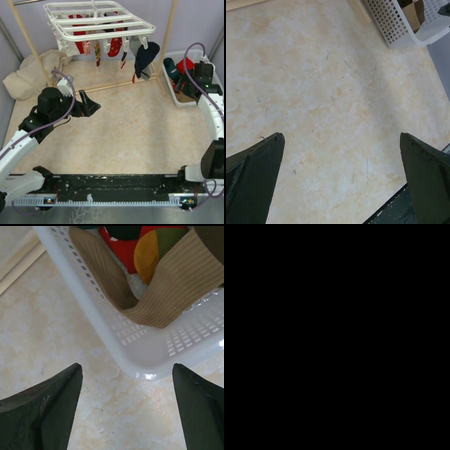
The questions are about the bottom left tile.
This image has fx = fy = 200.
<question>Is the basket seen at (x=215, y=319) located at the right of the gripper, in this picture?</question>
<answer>yes</answer>
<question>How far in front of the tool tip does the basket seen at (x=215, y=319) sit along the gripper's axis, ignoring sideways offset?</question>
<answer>around 88 millimetres</answer>
